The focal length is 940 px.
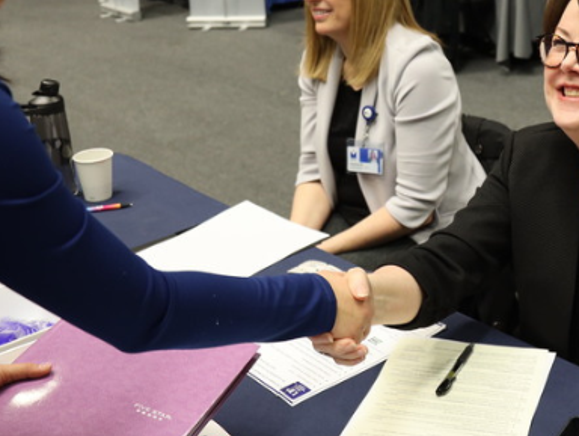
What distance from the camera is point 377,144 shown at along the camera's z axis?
2331 millimetres

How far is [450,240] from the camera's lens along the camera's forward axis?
5.30ft

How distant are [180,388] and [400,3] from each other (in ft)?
4.58

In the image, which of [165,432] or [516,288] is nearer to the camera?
[165,432]

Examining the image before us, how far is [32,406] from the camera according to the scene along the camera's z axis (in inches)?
49.4

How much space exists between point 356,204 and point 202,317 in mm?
1536

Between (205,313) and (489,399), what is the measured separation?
1.58ft

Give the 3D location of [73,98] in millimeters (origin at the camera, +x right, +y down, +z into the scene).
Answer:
(-1283, -716, 5720)

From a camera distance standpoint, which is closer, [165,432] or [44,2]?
[165,432]

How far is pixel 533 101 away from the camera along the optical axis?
4.96 m

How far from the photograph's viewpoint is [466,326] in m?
1.50

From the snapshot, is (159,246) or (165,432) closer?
(165,432)

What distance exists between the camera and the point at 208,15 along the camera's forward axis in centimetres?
712

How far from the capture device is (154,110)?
5388mm

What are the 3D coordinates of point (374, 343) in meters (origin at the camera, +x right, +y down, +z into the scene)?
(0.13, 0.19, 1.47)

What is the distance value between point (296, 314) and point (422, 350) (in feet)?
1.21

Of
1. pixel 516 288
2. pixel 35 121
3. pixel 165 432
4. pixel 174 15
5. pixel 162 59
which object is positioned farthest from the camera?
pixel 174 15

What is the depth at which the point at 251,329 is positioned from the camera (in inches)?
41.9

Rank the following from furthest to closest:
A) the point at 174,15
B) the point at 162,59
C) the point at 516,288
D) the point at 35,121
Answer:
the point at 174,15 → the point at 162,59 → the point at 35,121 → the point at 516,288

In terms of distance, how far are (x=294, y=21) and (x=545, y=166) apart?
5756mm

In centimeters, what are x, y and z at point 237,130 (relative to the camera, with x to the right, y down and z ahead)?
(-27, -46, 495)

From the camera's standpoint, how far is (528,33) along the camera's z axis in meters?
5.40

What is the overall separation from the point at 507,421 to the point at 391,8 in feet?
4.34
